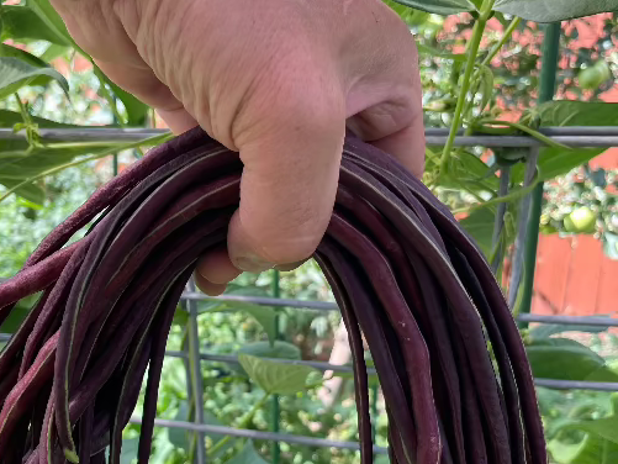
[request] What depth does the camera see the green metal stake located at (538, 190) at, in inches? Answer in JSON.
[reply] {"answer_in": 28.4}
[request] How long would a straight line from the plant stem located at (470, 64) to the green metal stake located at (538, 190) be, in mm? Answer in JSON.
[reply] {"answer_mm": 130}
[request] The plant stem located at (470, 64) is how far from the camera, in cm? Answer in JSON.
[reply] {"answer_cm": 62.3}
